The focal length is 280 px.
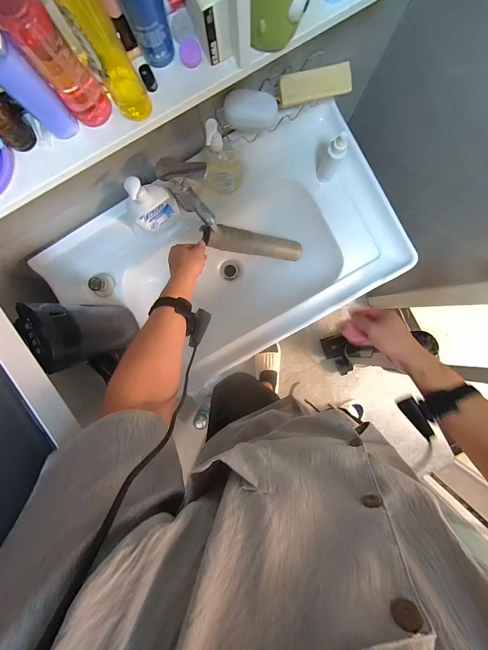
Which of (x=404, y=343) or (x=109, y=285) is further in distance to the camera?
(x=109, y=285)

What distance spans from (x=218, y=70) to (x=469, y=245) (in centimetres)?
79.3

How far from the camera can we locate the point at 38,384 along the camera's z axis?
1.159ft

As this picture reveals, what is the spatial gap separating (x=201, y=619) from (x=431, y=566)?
178 mm

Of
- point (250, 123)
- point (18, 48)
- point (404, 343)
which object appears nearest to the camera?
point (18, 48)

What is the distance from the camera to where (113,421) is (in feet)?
0.975

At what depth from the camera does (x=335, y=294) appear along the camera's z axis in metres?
0.691

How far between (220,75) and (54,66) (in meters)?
0.184

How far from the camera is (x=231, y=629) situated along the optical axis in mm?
145

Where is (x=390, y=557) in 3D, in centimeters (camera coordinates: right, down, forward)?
(10.3, 16.4, 19.9)

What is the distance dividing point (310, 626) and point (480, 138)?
0.974 m

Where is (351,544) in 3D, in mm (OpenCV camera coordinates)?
(78, 161, 207)

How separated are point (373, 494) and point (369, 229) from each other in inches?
24.12

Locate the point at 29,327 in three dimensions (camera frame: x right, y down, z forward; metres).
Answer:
(-0.306, 0.003, 0.405)

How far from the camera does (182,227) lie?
725 mm

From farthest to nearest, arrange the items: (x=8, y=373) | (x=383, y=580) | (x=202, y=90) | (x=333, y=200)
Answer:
(x=333, y=200), (x=202, y=90), (x=8, y=373), (x=383, y=580)

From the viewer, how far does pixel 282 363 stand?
56.67 inches

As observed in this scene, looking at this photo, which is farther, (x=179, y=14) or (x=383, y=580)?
(x=179, y=14)

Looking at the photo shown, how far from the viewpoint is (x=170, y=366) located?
42.2 centimetres

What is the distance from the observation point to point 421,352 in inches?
17.91

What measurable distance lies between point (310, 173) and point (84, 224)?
21.88 inches

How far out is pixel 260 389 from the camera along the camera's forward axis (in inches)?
29.33
